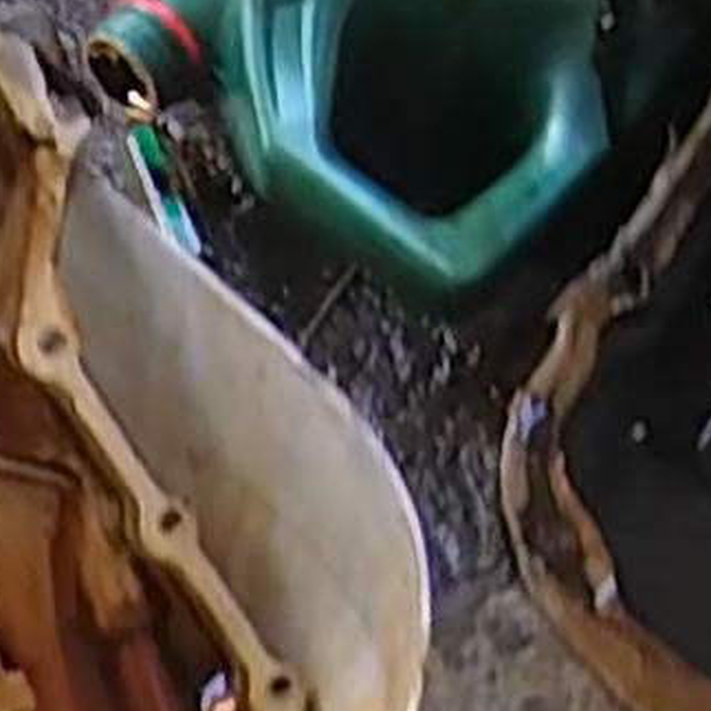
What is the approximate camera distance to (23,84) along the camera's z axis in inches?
14.39

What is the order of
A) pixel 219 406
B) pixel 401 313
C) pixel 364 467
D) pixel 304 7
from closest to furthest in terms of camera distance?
pixel 364 467
pixel 219 406
pixel 304 7
pixel 401 313

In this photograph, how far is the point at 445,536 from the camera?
0.538 m

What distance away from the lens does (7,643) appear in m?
0.413

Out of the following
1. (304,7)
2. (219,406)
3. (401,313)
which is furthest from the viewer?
(401,313)

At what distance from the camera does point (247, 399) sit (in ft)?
1.273

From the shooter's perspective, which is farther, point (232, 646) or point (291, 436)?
point (232, 646)

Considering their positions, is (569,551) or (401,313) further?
(401,313)

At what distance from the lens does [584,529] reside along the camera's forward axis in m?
0.421

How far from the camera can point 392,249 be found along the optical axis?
502 mm

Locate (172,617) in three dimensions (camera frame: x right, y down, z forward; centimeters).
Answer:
(-5.1, 7.3, 42.2)

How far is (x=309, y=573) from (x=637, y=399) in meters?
0.111

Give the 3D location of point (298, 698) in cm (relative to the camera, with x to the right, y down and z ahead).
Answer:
(-1.7, 9.7, 43.2)

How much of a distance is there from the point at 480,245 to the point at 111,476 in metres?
0.160

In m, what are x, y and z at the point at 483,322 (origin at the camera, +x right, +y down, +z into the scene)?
(0.049, -0.013, 0.587)

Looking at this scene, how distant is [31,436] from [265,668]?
0.092m

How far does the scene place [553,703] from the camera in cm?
51.6

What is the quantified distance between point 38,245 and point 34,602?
0.105 m

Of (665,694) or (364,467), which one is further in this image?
(665,694)

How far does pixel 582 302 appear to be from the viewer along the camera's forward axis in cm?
44.5

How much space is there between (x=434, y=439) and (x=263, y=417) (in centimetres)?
18.3

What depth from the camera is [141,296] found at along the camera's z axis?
0.394 m

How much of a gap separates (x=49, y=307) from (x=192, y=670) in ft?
0.373
